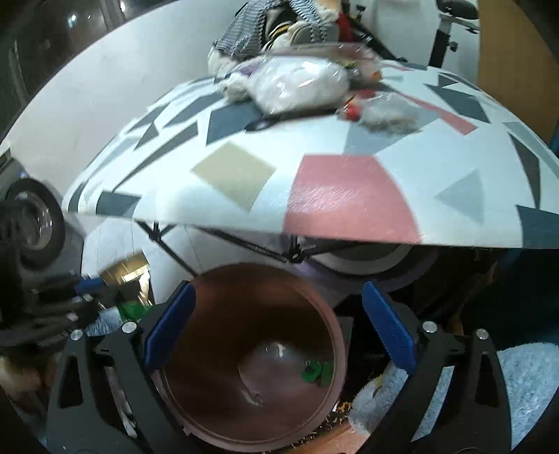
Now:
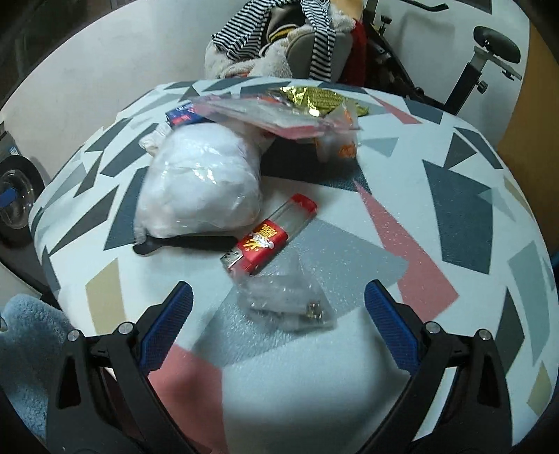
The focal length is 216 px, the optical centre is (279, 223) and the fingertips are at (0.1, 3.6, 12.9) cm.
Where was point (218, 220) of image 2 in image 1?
[330, 88]
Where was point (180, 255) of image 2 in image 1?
[298, 121]
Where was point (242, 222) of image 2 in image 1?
[342, 92]
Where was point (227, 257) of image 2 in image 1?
[339, 110]
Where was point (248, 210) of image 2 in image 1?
[345, 84]
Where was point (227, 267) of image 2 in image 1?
[342, 115]
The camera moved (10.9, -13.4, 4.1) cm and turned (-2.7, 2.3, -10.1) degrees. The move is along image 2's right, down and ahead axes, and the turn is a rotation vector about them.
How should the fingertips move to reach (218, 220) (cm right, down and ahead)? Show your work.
In image 1: (330, 88)
Lens distortion: too large to triangulate
Estimated depth ≈ 13.7 cm
Right of the camera = (x - centre x) × depth / focal length = (218 - 279) × 13.7 / 216 = -3.9 cm
Down from the camera = (y - centre y) × depth / focal length = (220 - 223) × 13.7 / 216 = -0.2 cm
From the fingertips = (right, down, depth) - fingertips = (-3.9, -0.2, 13.7) - (0.1, 3.6, 12.9) = (-4.0, -3.8, 0.8) cm
Is that point where the fingertips would close? no
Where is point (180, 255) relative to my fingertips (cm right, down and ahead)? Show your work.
In image 1: (298, 121)
Lens distortion: too large to triangulate
Estimated depth ≈ 15.7 cm
Right of the camera ≈ -7.9 cm
Down from the camera ≈ 2.5 cm
From the fingertips = (right, down, depth) - fingertips = (-7.9, 2.5, 15.7) - (0.1, 3.6, 12.9) = (-8.0, -1.1, 2.8) cm
Is that point where the fingertips would close? no
